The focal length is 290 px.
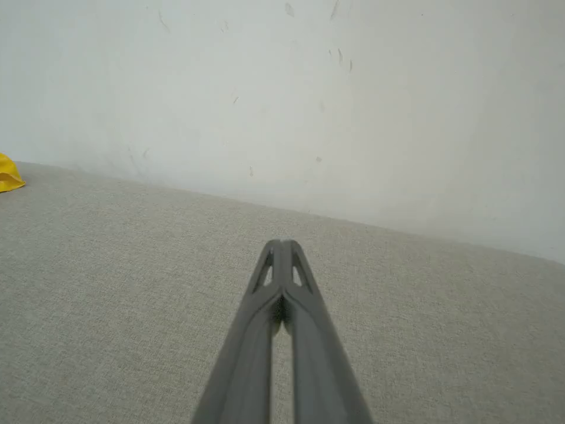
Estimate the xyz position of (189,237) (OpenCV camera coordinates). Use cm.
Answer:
(-11.1, 3.0, 34.5)

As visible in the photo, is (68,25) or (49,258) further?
(68,25)

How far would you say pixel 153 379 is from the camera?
0.208 m

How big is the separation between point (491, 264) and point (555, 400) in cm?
17.3

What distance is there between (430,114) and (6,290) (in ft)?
1.751

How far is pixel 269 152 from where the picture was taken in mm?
514

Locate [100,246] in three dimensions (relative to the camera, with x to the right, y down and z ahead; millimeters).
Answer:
(-200, 38, 316)

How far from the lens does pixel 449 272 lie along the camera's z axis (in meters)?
0.340

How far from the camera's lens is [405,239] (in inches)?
15.41

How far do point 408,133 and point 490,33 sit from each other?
152 mm

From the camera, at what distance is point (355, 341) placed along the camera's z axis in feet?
0.811

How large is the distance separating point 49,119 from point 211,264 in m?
0.565

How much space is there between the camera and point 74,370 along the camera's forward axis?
207 mm

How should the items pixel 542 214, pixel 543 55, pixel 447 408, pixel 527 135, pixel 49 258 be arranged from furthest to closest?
pixel 542 214
pixel 527 135
pixel 543 55
pixel 49 258
pixel 447 408

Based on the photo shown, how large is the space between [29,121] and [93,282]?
0.568 m

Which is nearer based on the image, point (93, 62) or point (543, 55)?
point (543, 55)

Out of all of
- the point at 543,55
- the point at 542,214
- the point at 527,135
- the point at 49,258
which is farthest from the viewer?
the point at 542,214

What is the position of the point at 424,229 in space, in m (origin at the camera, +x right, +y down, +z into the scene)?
(0.254, 0.033, 0.524)

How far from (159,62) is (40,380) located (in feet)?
1.500

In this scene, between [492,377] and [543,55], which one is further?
[543,55]

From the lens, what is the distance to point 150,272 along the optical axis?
11.45 inches

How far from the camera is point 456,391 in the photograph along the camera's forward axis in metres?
0.219

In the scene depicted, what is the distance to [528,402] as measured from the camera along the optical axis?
216mm
